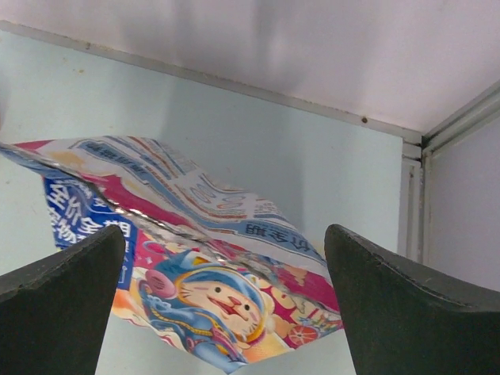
Query: how far left-right is the food bag at (224, 283) relative to the hand
Answer in cm.
Result: 0.1 cm right or so.
Query: how far ahead of the gripper tips is the food bag at (224, 283) along its axis
Answer in cm.
Result: About 3.1 cm, forward only.
